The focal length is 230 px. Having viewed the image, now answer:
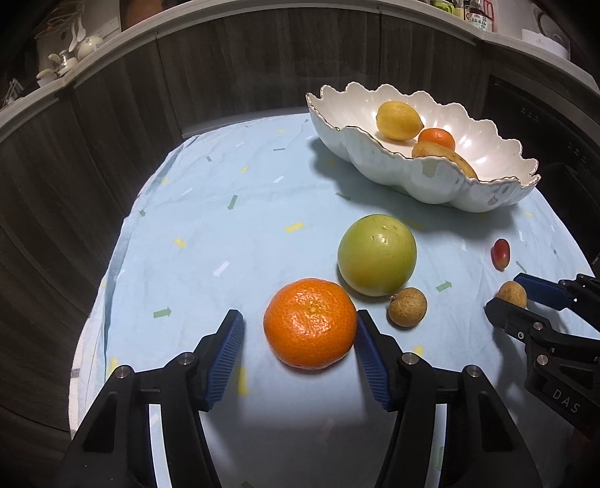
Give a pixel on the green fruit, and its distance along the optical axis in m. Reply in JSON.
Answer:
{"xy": [377, 254], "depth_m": 0.112}

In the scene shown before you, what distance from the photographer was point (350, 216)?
7.08 inches

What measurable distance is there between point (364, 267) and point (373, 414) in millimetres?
78

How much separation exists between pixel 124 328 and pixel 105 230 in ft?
2.616

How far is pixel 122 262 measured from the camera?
157 millimetres

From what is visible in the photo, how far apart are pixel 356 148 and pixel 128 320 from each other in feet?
0.677

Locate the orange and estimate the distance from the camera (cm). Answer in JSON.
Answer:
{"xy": [310, 324], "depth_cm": 9.3}

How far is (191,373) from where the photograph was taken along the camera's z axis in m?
0.068

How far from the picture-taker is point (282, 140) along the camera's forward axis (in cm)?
28.0

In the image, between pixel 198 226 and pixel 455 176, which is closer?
pixel 455 176

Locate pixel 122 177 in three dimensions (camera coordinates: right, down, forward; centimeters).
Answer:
(-63.0, -28.1, 62.0)

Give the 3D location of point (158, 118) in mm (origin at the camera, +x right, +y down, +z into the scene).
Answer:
(-409, -406, 500)

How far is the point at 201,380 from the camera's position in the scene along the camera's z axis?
0.067 metres

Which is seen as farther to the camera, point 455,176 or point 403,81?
point 403,81

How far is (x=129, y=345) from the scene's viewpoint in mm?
114

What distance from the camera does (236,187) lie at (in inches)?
8.35

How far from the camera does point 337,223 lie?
175mm

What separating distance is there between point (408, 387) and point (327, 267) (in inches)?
3.84

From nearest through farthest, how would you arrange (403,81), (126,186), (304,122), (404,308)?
(404,308) < (304,122) < (403,81) < (126,186)
